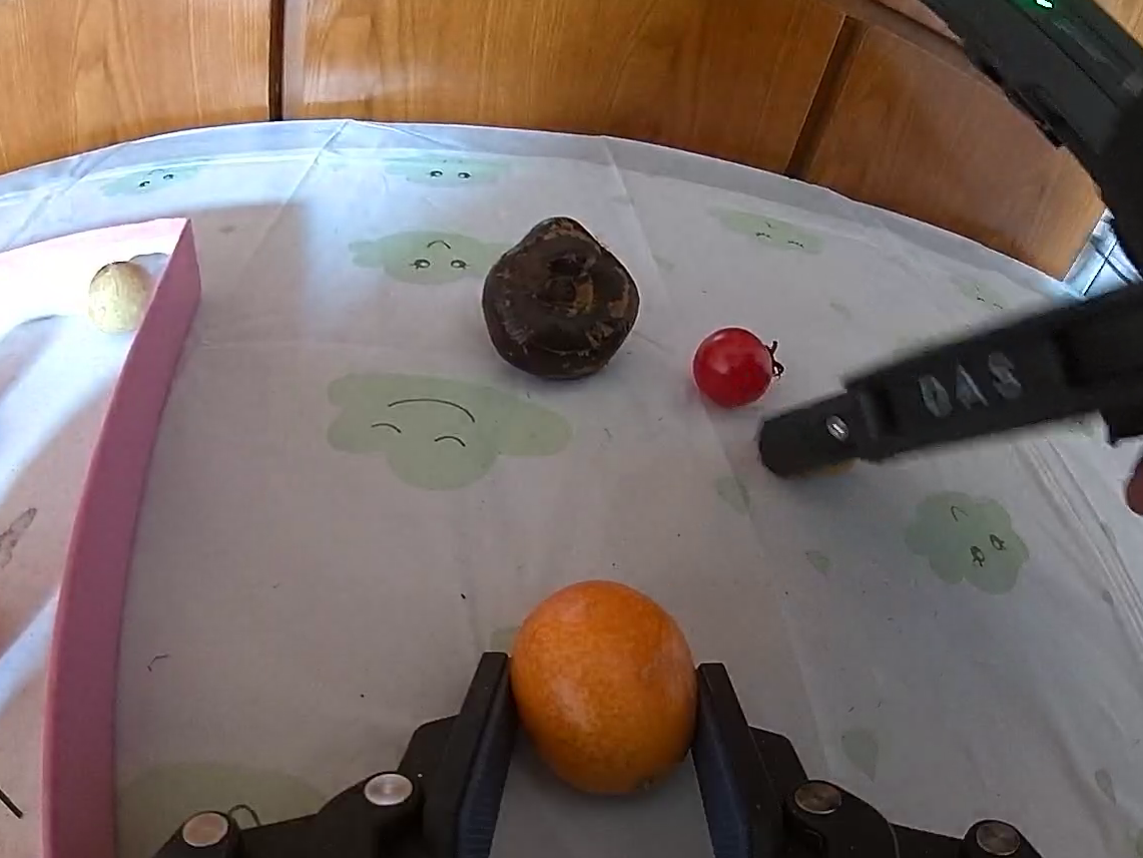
Operator: For someone behind the camera facing the same way, is the pink tray @ (104, 538) on their left-hand side?
Robot: yes
Operator: Which direction, right or left as seen by the camera, moves the small pale round fruit @ (119, 298) horizontally farther from the small cherry tomato @ (735, 365)?
Robot: left
Operator: If a lamp at the camera lit two equally pale objects, which would get less light, the loose orange @ (605, 686) or the large dark wrinkled fruit @ (560, 313)?
Robot: the large dark wrinkled fruit
Operator: Trimming the picture strip by strip from its bottom, does the loose orange @ (605, 686) survive longer than the large dark wrinkled fruit @ (560, 313)?
Robot: no
Operator: Would it be wrong to call the large dark wrinkled fruit @ (560, 313) the smaller one compared with the small cherry tomato @ (735, 365)?
Robot: yes
Operator: Which side of the large dark wrinkled fruit @ (560, 313), right or left, should a spoon go if it must sit between the large dark wrinkled fruit @ (560, 313) and the small pale round fruit @ (119, 298) in the picture?
Robot: left
